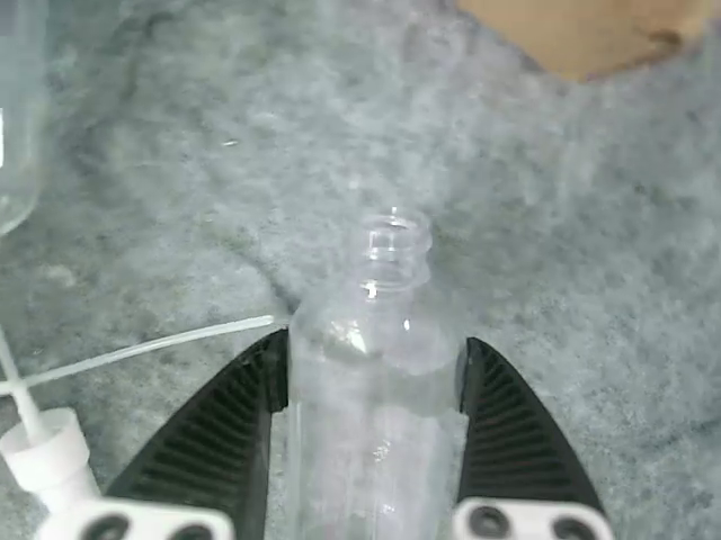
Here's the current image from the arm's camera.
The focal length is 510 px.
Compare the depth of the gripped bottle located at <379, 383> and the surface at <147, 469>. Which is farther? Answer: That would be the gripped bottle located at <379, 383>.
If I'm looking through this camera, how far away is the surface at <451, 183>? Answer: It's about 0.165 meters away.
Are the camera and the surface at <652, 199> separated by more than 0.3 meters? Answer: No
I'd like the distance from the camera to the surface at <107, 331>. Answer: The camera is 0.174 meters from the surface at <107, 331>.
